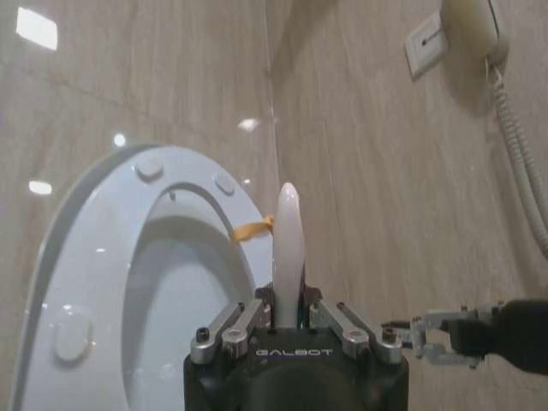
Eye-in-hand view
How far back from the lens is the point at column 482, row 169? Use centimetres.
About 55.0 cm
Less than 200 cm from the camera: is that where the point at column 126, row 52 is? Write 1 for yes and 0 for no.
1
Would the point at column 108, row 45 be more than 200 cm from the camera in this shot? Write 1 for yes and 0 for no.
0
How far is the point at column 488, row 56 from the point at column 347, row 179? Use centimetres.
About 37.5 cm
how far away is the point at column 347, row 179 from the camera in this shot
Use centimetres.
About 80.5 cm
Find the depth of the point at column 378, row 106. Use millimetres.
About 761 mm
